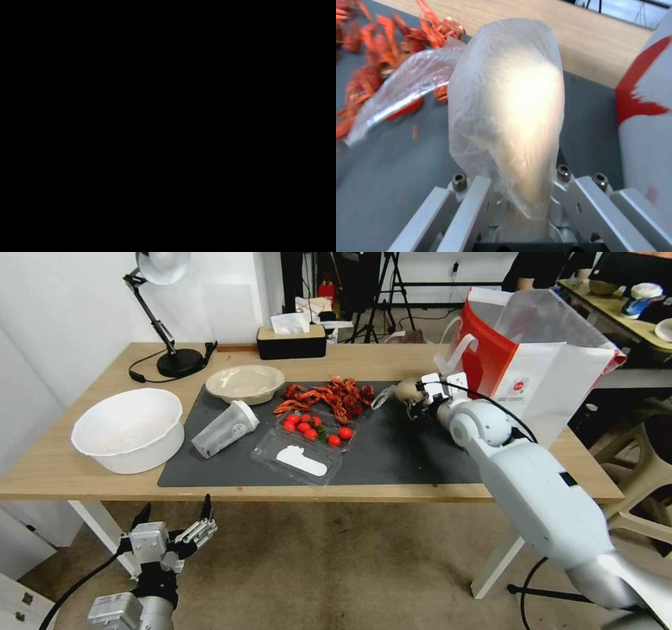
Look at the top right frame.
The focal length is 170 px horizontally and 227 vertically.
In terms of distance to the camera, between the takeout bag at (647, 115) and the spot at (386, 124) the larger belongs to the spot at (386, 124).
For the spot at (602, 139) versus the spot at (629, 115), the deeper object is the spot at (602, 139).
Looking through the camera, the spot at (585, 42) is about 35.7 cm away.
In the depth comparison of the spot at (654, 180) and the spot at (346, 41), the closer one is the spot at (654, 180).
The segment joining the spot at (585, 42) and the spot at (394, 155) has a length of 37.2 cm.
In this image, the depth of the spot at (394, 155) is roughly 18.2 cm.
